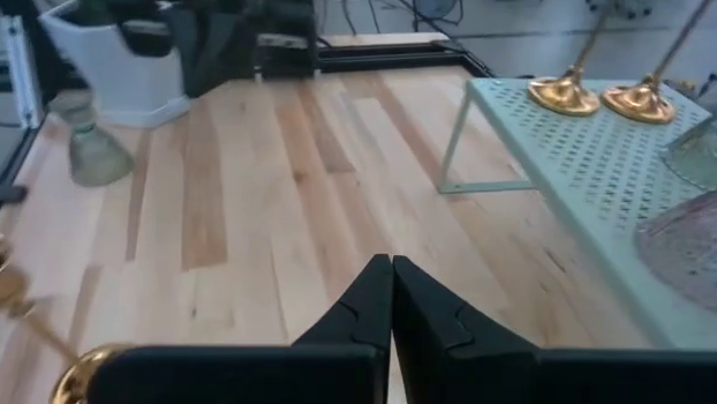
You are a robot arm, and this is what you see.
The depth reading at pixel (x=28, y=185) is 44 cm.
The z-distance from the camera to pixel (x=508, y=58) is 316 cm.
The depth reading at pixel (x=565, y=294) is 39 cm.
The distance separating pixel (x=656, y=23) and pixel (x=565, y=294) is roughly 514 cm.
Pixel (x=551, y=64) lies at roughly 315 cm from the camera.
